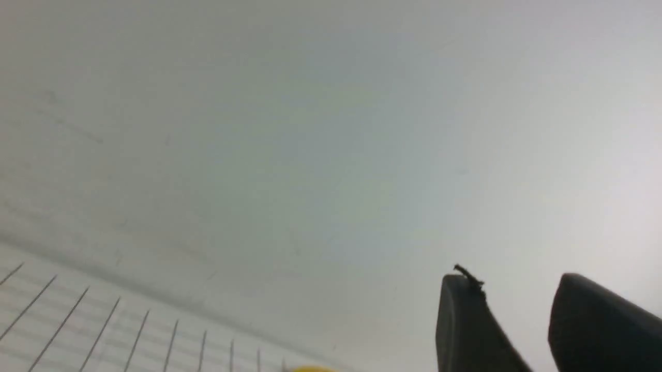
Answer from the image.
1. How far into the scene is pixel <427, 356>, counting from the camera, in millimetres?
The depth is 866 millimetres.
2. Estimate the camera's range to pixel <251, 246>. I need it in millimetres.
Roughly 715 millimetres.
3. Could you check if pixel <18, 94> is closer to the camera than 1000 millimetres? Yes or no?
yes
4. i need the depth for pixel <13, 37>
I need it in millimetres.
Estimated at 555 millimetres.
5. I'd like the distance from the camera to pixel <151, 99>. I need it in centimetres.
Pixel <151, 99> sits about 60.6 centimetres away.
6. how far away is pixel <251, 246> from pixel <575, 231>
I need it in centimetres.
Around 54.0 centimetres, point to point.
